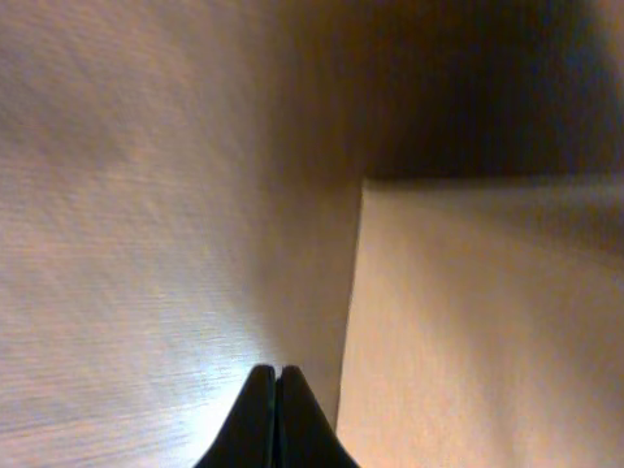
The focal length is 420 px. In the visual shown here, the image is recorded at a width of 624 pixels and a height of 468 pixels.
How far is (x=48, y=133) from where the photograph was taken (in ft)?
0.35

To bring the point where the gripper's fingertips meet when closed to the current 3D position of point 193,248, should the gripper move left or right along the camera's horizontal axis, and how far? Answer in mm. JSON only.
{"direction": "left", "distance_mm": 32}

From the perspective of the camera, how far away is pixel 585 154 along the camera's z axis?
0.22 m

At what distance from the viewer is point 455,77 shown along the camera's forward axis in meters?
0.17

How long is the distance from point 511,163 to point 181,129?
149mm

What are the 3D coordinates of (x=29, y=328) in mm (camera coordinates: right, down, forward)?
(-83, 28, 118)

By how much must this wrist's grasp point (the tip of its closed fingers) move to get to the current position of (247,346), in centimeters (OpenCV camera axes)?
(-1.7, 0.8, 6.1)

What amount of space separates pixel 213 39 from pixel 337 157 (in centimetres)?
5.7

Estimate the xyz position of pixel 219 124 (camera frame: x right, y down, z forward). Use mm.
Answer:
(-29, -34, 129)

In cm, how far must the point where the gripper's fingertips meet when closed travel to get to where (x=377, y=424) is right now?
4.5

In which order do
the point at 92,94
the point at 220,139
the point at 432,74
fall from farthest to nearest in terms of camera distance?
1. the point at 432,74
2. the point at 220,139
3. the point at 92,94

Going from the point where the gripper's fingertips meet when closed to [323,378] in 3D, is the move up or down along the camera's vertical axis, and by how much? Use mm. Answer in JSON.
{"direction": "down", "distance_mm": 27}

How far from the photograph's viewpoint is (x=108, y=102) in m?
0.11

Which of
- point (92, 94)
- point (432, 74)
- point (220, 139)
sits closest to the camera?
point (92, 94)

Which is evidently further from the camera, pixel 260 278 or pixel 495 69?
pixel 495 69

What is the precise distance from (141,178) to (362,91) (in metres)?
0.08

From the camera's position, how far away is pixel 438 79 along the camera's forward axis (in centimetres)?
16.6

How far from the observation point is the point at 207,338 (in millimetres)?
147

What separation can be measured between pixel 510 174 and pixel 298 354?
126mm

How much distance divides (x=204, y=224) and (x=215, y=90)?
1.64 inches

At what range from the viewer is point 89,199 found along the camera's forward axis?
0.383 ft

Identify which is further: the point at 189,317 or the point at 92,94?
the point at 189,317

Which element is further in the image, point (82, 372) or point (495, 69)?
point (495, 69)

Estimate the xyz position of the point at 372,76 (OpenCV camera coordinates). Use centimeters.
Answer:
(2.1, -5.6, 15.1)

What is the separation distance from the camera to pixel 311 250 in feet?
0.52

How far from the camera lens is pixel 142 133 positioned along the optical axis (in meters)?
0.12

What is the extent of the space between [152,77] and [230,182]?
0.127 ft
